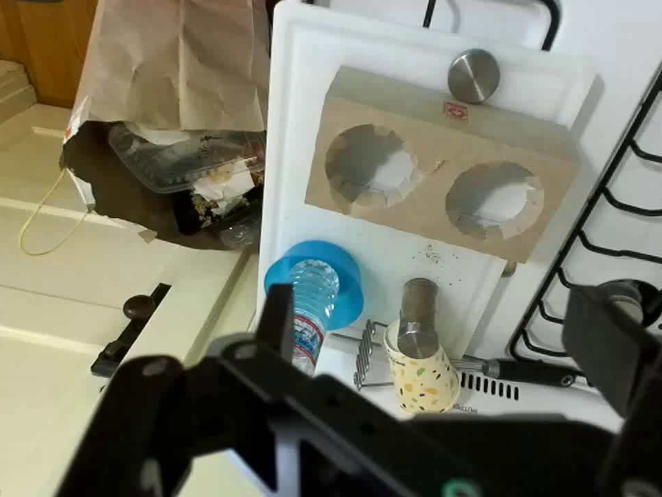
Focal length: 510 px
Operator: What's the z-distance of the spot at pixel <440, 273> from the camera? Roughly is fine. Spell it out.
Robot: fifty-nine centimetres
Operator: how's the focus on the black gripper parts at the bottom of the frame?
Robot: blurry, out of focus
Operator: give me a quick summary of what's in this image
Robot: A top-down view of a kitchen stove area with a white board holding a cardboard piece with two round holes, plus a plastic bottle, a patterned cup, a shaker and a paper bag of trash beside it.
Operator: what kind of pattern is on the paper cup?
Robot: multicolored speckles on a cream background
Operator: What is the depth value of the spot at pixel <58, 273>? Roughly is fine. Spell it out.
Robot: one hundred five centimetres
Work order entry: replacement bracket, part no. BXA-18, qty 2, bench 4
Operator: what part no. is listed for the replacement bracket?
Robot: BXA-18
